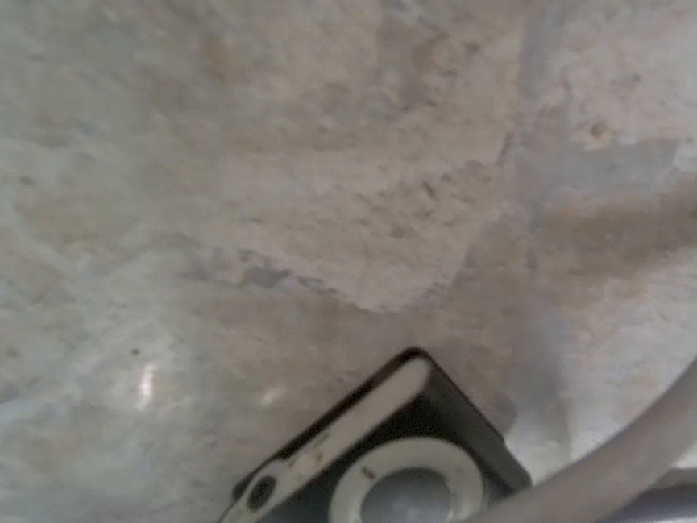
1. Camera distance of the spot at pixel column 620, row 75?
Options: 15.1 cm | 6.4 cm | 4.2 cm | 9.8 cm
6.4 cm
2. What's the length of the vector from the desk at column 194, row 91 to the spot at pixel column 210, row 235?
1.7 cm.
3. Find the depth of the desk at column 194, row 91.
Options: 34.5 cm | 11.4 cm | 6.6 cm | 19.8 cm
6.6 cm
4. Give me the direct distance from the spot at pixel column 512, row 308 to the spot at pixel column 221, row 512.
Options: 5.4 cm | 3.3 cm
5.4 cm
